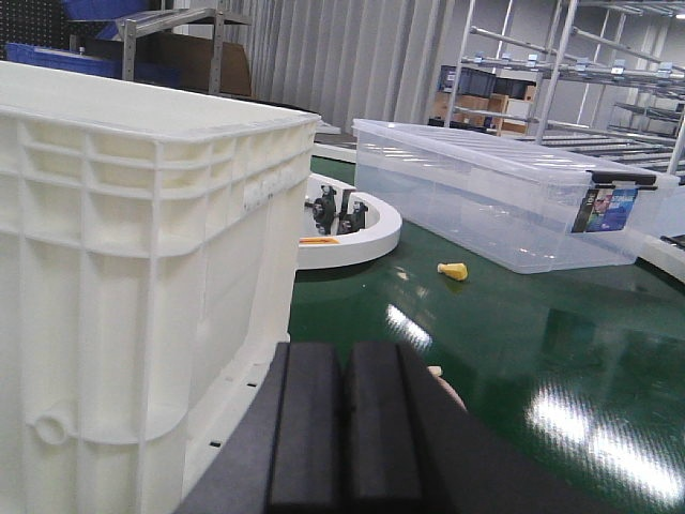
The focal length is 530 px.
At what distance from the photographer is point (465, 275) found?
0.779m

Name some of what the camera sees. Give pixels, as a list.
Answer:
- clear lidded bin (503, 203)

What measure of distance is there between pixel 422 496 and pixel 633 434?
475 mm

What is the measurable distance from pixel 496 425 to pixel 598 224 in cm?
57.7

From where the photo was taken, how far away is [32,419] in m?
0.240

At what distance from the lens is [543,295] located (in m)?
0.771

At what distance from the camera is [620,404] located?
509 millimetres

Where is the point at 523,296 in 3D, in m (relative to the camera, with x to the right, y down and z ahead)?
(0.257, 0.078, 0.754)

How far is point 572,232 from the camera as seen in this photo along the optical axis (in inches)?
34.43

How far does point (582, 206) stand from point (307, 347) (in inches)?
33.16

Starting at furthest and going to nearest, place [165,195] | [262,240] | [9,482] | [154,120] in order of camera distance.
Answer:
1. [154,120]
2. [262,240]
3. [9,482]
4. [165,195]

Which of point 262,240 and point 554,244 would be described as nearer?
point 262,240

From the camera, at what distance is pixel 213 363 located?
358 mm

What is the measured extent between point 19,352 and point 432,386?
21.0cm

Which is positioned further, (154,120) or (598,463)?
(154,120)

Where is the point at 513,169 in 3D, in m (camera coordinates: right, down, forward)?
(0.265, -0.112, 0.825)

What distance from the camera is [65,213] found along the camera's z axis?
0.694 ft

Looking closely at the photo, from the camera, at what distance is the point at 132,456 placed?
247 millimetres
